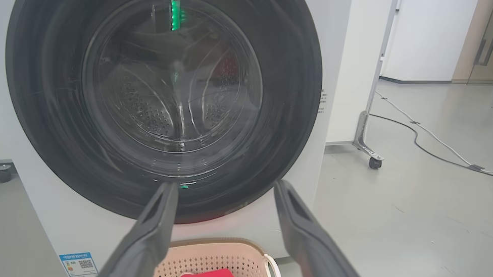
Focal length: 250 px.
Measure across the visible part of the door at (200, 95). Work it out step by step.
Physical span ≈ 43.4 cm
Endpoints: (10, 95), (320, 95)
Span in pixels = 320 - 10 = 310 px
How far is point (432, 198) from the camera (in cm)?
85.8
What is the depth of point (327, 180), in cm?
95.8
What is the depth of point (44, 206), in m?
0.424
